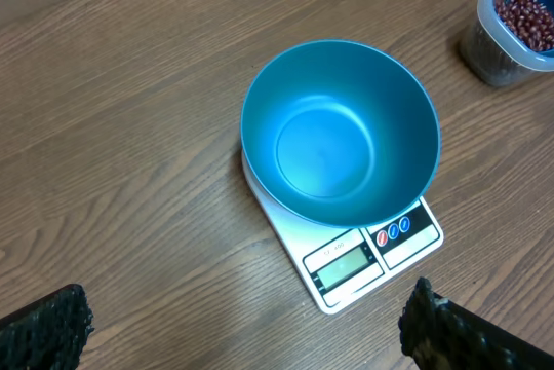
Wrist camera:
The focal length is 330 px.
How far away from the fingertips is the white scale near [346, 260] in cm? 25.6 cm
Please find the distance between the blue bowl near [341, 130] and the gripper's fingertips. (in cm) 27.9 cm
What's the horizontal offset of the red button from the tool tip in this view in cm? right 13.2 cm
what's the forward distance to the red button from the fingertips along the tool axis
(in cm) 21.0 cm
